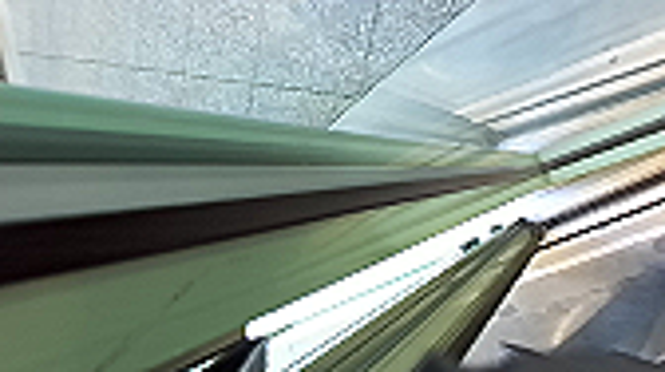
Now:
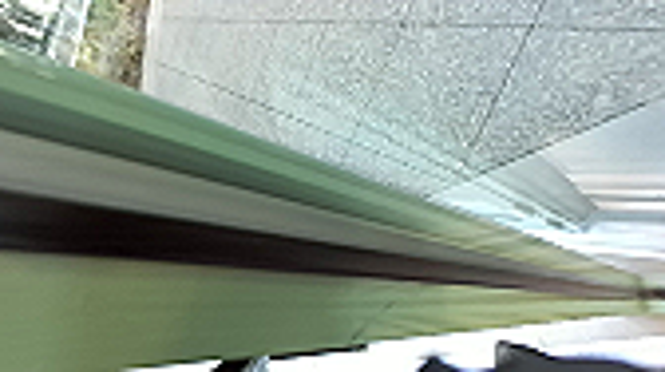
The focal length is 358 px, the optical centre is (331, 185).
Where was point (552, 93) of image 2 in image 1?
out of view
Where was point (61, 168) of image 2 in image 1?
out of view
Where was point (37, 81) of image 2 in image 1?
out of view
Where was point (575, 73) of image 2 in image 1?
out of view
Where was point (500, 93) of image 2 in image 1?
out of view
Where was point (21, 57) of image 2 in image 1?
out of view
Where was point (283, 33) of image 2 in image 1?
out of view
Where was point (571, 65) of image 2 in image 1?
out of view
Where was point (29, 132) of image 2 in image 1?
out of view
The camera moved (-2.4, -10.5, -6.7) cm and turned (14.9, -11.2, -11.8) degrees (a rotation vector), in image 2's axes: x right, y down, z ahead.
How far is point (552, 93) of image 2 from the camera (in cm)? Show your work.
In image 1: out of view, so can't triangulate
Estimated depth ≈ 93.8 cm
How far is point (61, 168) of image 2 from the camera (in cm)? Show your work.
In image 1: out of view, so can't triangulate
Estimated depth ≈ 12.5 cm
